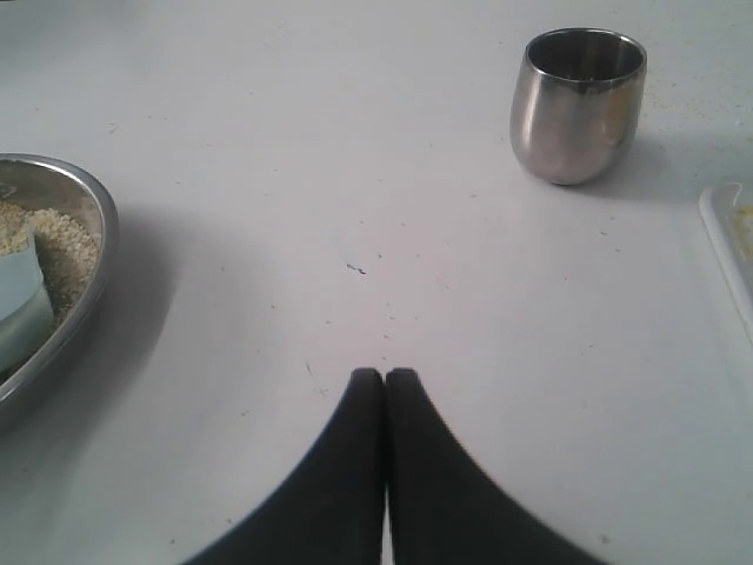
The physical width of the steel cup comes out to seven centimetres.
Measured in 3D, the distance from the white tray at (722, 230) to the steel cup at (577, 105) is eleven centimetres.
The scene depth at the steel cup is thirty-one centimetres.
